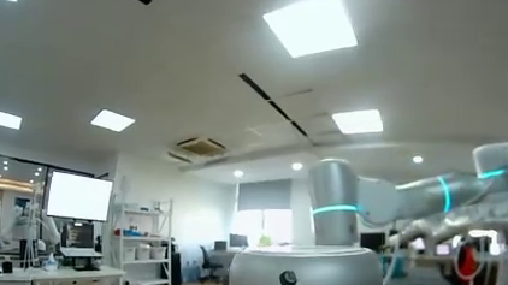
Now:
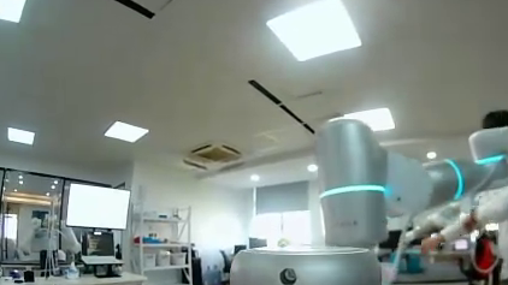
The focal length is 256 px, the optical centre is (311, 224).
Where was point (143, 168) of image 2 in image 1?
[128, 159]
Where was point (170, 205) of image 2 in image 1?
[152, 197]
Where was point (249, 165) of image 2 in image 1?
[234, 160]
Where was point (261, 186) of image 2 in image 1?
[244, 183]
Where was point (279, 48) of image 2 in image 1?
[273, 44]
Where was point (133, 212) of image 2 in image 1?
[114, 203]
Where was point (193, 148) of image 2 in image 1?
[178, 141]
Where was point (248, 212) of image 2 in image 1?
[230, 208]
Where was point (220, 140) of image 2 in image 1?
[207, 133]
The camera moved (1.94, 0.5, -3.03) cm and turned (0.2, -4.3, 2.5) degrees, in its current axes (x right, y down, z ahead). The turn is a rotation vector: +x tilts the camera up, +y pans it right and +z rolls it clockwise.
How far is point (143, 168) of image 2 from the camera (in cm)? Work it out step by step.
Match in image 1: (128, 159)
Lens distortion: too large to triangulate
Estimated depth: about 411.5 cm
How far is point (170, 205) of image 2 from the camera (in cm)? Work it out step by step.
Match in image 1: (152, 197)
Lens distortion: too large to triangulate
Estimated depth: about 462.3 cm
